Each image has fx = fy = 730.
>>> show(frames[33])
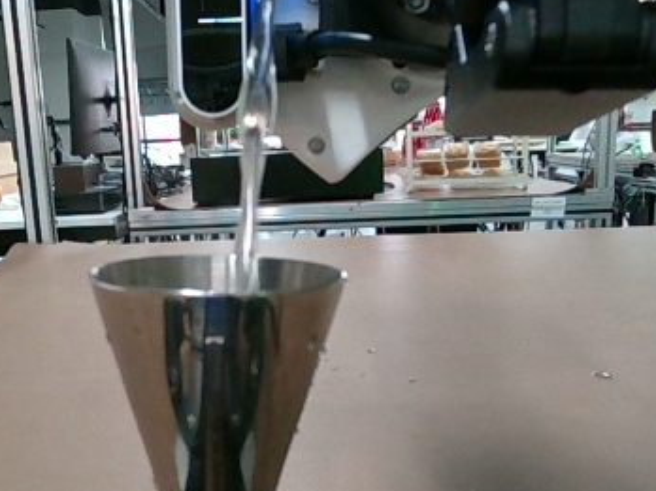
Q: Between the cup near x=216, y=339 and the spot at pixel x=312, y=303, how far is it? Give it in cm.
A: 1.7 cm
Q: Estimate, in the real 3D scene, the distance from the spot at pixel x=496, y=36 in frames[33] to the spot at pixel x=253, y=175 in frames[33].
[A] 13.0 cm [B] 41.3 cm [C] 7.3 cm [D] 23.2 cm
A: [C] 7.3 cm
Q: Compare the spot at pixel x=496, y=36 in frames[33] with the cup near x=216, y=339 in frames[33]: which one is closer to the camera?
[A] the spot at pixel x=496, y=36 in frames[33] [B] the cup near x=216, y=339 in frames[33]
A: [B] the cup near x=216, y=339 in frames[33]
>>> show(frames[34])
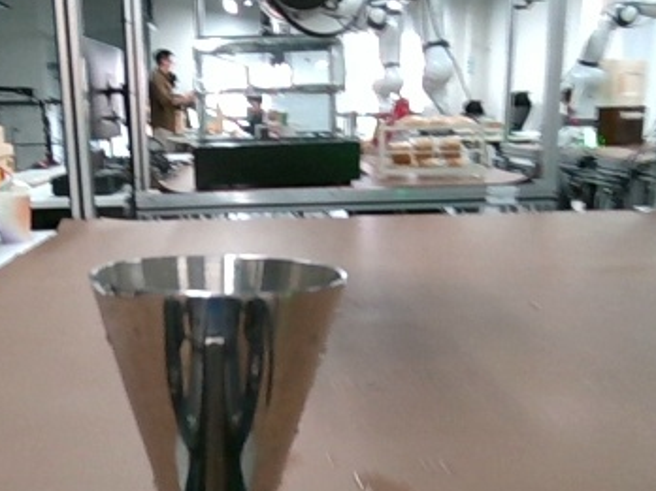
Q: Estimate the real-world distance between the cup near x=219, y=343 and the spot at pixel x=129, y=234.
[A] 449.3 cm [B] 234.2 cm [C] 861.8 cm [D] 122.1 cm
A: [D] 122.1 cm
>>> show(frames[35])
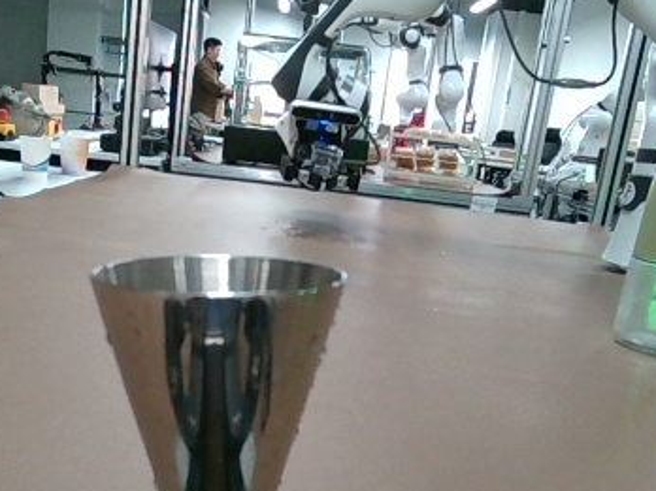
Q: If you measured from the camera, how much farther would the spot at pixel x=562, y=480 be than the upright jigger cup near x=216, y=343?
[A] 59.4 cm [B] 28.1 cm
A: [B] 28.1 cm
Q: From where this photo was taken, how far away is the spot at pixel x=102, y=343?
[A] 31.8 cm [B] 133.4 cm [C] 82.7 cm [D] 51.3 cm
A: [D] 51.3 cm
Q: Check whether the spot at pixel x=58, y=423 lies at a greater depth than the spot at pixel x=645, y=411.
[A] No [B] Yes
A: [A] No
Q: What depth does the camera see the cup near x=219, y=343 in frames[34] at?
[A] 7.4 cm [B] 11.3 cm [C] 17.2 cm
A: [B] 11.3 cm
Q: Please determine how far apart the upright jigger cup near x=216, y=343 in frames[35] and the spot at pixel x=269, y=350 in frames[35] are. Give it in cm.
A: 0.9 cm
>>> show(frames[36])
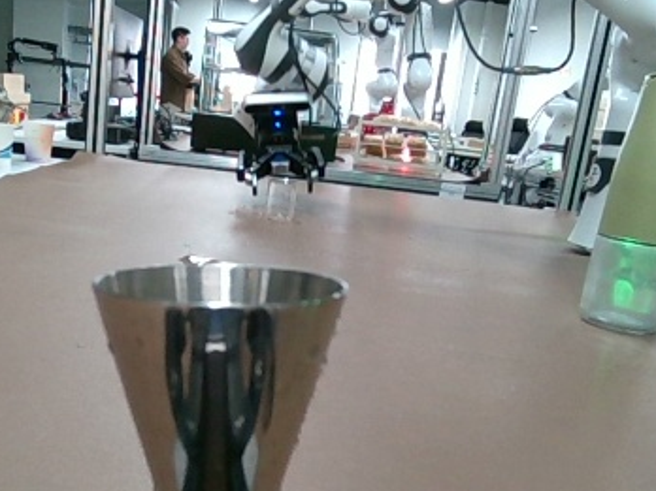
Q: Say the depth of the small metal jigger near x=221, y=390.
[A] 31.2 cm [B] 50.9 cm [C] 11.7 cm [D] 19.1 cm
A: [C] 11.7 cm
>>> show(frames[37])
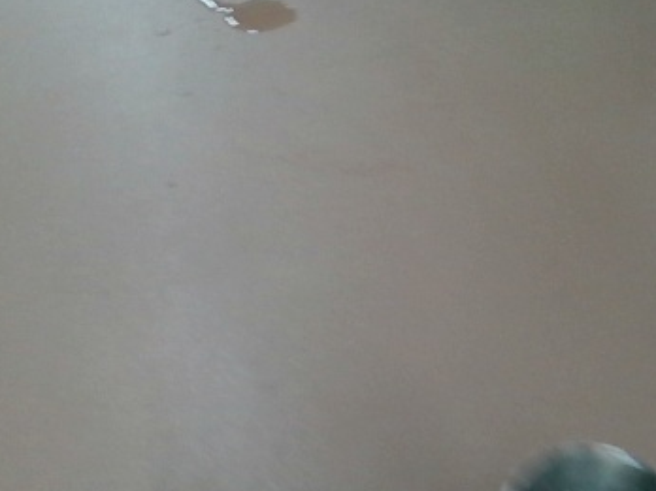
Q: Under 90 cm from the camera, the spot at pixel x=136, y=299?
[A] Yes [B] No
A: [A] Yes
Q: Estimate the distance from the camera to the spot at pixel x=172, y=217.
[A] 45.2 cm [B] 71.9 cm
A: [A] 45.2 cm
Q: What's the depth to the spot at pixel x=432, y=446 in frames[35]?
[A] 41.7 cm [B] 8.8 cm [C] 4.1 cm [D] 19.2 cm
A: [A] 41.7 cm
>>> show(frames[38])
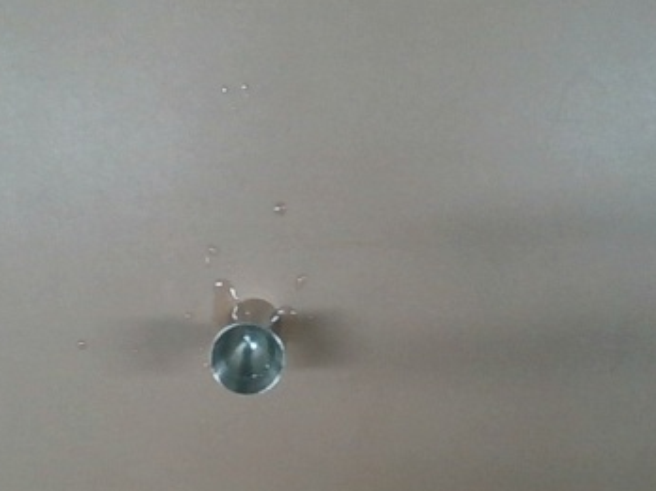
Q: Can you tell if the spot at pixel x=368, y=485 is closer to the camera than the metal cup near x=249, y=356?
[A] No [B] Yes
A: [A] No
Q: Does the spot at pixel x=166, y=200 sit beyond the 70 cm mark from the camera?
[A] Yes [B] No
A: [B] No
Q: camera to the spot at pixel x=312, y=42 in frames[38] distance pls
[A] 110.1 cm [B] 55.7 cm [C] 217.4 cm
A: [B] 55.7 cm
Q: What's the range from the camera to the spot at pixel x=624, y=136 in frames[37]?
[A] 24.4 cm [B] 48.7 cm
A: [B] 48.7 cm
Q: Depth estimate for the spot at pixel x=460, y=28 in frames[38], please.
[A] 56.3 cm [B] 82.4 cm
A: [A] 56.3 cm
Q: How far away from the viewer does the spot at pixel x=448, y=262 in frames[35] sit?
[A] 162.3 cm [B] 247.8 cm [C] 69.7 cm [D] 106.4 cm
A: [D] 106.4 cm
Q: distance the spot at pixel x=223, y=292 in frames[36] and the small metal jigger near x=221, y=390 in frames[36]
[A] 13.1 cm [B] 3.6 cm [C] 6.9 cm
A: [B] 3.6 cm
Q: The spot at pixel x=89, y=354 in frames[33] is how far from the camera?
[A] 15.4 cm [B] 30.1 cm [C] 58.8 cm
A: [C] 58.8 cm
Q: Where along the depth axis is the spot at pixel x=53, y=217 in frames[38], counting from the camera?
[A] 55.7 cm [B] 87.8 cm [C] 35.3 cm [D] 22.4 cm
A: [A] 55.7 cm
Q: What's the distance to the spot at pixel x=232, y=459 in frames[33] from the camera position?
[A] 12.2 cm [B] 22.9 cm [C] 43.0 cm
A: [A] 12.2 cm
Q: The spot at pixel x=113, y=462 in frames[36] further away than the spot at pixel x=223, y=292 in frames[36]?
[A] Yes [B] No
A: [A] Yes
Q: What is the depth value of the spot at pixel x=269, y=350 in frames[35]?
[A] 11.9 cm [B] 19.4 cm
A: [A] 11.9 cm
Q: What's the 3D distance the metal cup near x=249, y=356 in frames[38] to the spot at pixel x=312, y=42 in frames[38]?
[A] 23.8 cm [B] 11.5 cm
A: [A] 23.8 cm
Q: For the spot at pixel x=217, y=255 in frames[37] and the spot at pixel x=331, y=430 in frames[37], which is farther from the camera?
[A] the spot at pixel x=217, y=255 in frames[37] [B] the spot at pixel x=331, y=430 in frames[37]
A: [A] the spot at pixel x=217, y=255 in frames[37]
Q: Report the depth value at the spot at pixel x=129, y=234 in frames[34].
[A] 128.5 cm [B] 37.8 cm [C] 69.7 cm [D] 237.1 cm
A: [A] 128.5 cm
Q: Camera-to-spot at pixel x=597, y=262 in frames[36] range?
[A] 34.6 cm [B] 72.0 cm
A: [B] 72.0 cm
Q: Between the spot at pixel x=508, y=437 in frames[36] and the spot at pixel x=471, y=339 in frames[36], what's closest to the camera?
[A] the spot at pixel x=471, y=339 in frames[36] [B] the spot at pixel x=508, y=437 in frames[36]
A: [B] the spot at pixel x=508, y=437 in frames[36]
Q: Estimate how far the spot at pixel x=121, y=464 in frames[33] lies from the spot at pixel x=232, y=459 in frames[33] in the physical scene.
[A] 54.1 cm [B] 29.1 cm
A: [B] 29.1 cm
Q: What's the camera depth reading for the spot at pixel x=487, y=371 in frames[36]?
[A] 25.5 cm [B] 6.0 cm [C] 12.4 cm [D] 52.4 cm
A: [D] 52.4 cm
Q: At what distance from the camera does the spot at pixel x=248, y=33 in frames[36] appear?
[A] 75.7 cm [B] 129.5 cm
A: [B] 129.5 cm
